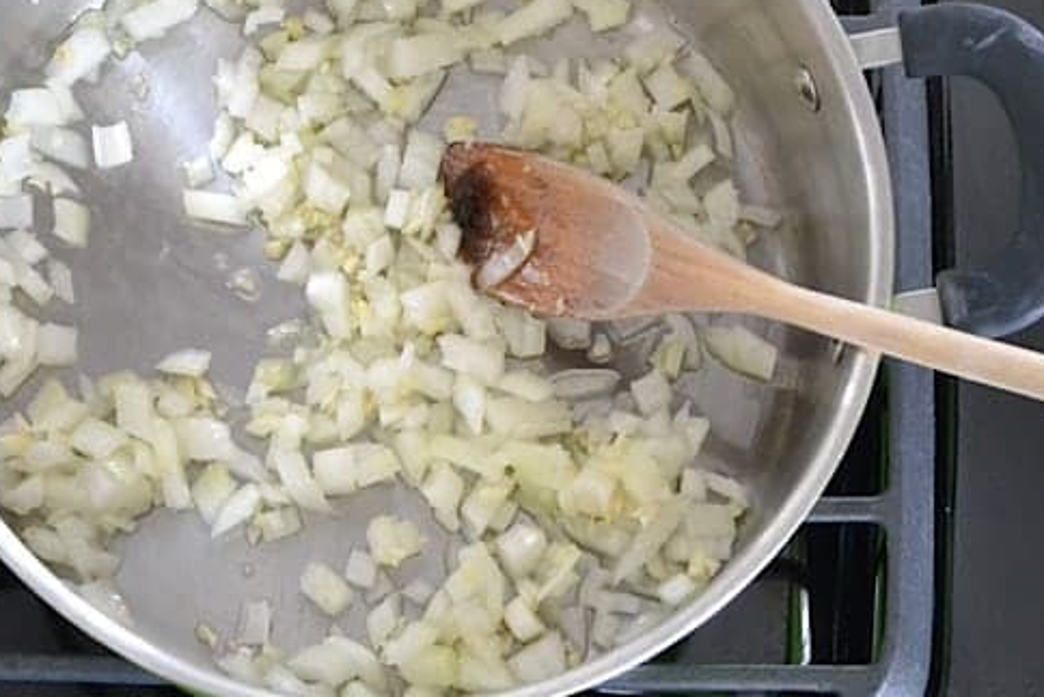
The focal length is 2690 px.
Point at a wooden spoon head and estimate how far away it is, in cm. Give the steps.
Location: (546, 231)
Edge pixels: (443, 169), (641, 288)
Apparent size = √((641 − 443)² + (288 − 169)²) = 231 px
Actual size ≈ 6.6 cm
Distance = focal length × actual size / apparent size = 2690 × 6.6 / 231 = 76.9 cm
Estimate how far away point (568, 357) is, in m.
0.784
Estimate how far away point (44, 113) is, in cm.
80.1
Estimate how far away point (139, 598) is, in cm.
75.4
